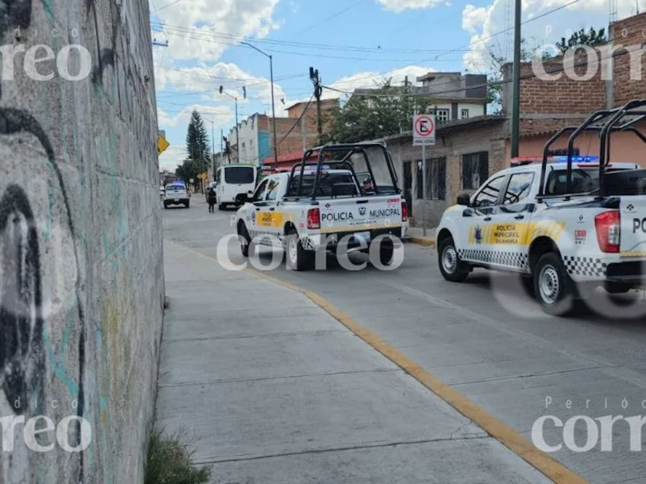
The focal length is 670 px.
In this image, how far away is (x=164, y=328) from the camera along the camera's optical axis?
7.43 m

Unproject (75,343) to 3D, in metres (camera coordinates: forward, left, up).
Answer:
(1.64, 0.61, -0.25)

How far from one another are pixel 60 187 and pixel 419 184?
22.3 meters

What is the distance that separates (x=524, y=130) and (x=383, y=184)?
7.76 metres

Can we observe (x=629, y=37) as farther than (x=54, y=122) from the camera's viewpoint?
Yes

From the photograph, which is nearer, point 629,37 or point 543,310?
point 543,310

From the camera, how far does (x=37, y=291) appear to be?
52.6 inches

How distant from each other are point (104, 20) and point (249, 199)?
12.9m

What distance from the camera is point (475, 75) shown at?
49636 millimetres

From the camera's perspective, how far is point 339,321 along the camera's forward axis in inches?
305

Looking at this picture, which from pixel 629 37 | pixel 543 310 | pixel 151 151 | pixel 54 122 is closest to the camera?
pixel 54 122

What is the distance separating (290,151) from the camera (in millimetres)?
66387

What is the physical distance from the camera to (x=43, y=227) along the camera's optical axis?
4.57ft

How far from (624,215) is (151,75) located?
17.0 ft

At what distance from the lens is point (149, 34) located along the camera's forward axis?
7180 mm

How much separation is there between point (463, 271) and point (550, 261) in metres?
2.56

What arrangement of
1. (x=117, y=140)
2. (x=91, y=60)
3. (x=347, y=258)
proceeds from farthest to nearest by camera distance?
(x=347, y=258)
(x=117, y=140)
(x=91, y=60)

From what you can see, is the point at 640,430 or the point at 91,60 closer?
the point at 91,60

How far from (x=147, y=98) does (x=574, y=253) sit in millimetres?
4828

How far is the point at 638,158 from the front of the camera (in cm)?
1476

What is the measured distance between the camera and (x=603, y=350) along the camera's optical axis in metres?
6.39

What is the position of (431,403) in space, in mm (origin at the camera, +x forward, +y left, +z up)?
(4903, -793, -1184)

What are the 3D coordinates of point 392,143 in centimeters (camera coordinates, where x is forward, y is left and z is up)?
(2556, -265, 376)
